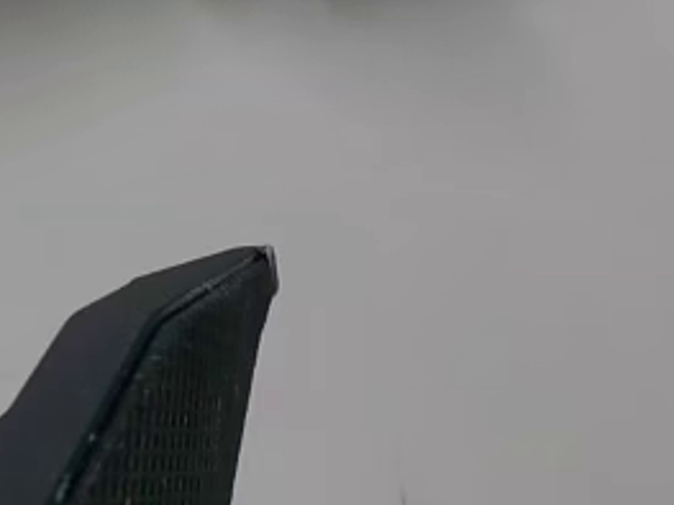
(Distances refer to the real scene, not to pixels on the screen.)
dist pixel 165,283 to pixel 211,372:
0.9 cm.
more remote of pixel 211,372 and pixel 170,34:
Pixel 170,34.
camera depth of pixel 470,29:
27.8 cm.
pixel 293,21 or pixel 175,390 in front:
Pixel 175,390.
